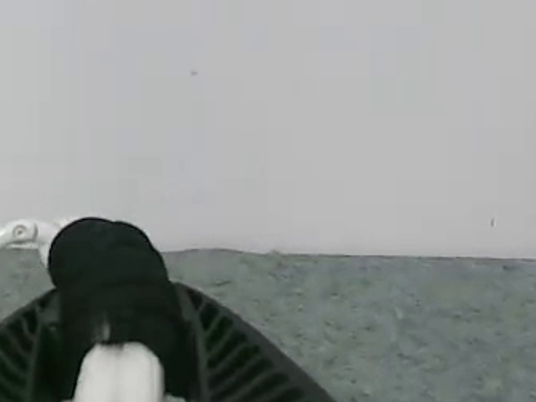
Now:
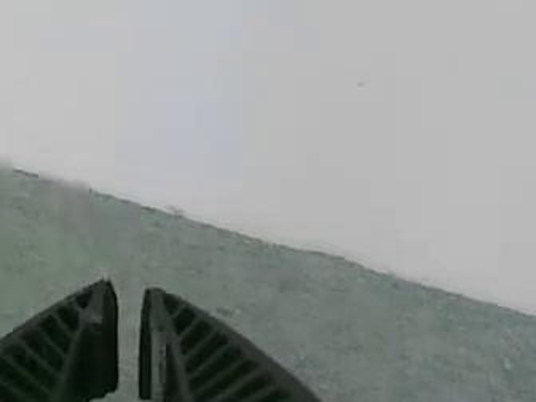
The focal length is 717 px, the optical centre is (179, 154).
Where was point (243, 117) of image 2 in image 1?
[85, 137]
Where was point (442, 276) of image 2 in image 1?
[324, 238]
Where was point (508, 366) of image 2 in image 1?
[400, 311]
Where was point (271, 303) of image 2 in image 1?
hidden
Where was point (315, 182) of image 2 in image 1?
[176, 182]
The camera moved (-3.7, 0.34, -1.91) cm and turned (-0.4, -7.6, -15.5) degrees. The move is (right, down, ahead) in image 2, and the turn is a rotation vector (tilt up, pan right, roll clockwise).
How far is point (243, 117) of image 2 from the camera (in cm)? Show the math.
Match in image 1: (85, 137)
Lens distortion: small
With the camera's turn undone = (85, 137) rotated by (0.4, 7.6, 15.5) degrees = (188, 121)
Disparity in x = 188 - 243 = -55 px
Pixels from centre = 188 - 179 = 9 px
Depth = (focal length × move right - pixels from centre × move ahead) / disparity = (717 × (-3.7) - 9 × (-1.91)) / (-55) = (-2652.9 - (-17.19)) / (-55) = -2635.71 / (-55) = 47.9 cm
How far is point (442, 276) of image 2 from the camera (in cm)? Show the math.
Match in image 1: (324, 238)
Lens distortion: small
With the camera's turn undone = (324, 238) rotated by (0.4, 7.6, 15.5) degrees = (396, 286)
Disparity in x = 396 - 442 = -46 px
Pixels from centre = 396 - 179 = 217 px
Depth = (focal length × move right - pixels from centre × move ahead) / disparity = (717 × (-3.7) - 217 × (-1.91)) / (-46) = (-2652.9 - (-414.47)) / (-46) = -2238.43 / (-46) = 48.7 cm
